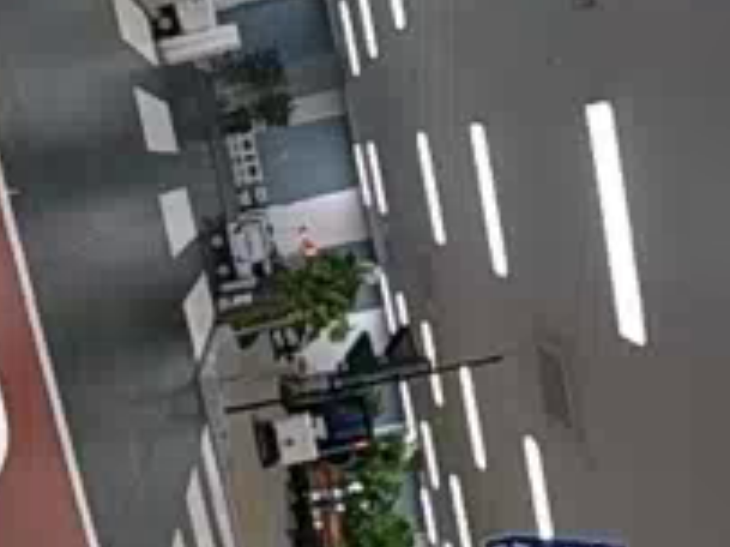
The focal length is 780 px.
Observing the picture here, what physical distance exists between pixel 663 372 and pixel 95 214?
10.225 ft

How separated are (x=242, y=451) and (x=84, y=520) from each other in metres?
4.587

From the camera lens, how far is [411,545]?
10174mm

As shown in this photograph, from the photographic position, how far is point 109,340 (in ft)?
13.259

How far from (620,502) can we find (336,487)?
5.729 m

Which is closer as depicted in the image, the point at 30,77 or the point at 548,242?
the point at 30,77

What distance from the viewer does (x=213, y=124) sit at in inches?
393.72

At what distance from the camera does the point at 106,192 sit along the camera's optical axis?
4664mm

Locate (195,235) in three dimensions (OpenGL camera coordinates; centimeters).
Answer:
(-181.9, 40.3, -818.6)

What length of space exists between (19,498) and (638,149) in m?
3.088

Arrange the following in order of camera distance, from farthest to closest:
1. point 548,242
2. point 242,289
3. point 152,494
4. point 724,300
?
1. point 242,289
2. point 548,242
3. point 152,494
4. point 724,300

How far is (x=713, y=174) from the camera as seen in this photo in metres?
3.267

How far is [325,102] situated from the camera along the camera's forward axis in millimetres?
10097

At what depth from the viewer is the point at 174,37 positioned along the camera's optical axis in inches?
344.78

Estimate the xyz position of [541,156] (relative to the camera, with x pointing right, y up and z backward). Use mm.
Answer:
(1103, 751, -5212)

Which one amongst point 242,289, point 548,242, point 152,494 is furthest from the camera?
point 242,289

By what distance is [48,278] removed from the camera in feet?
10.726

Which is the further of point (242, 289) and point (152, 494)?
point (242, 289)

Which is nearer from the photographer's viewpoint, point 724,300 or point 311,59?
point 724,300

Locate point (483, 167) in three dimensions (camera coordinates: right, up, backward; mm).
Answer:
(930, 861, -6523)

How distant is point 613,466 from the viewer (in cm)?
511.4

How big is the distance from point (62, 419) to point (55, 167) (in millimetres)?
1349

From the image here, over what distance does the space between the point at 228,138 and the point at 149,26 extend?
209.9 centimetres
